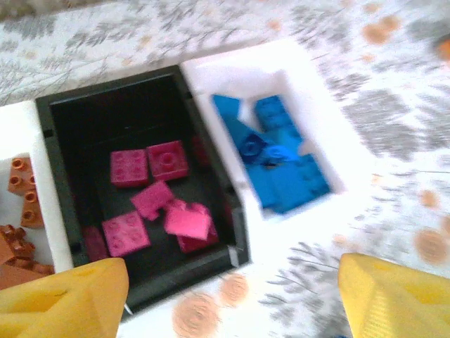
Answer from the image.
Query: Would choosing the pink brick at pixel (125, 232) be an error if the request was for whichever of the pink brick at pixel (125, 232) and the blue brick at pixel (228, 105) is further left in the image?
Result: no
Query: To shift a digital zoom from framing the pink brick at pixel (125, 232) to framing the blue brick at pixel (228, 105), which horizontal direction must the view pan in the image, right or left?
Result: right
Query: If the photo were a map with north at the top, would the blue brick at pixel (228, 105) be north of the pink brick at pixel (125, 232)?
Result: yes
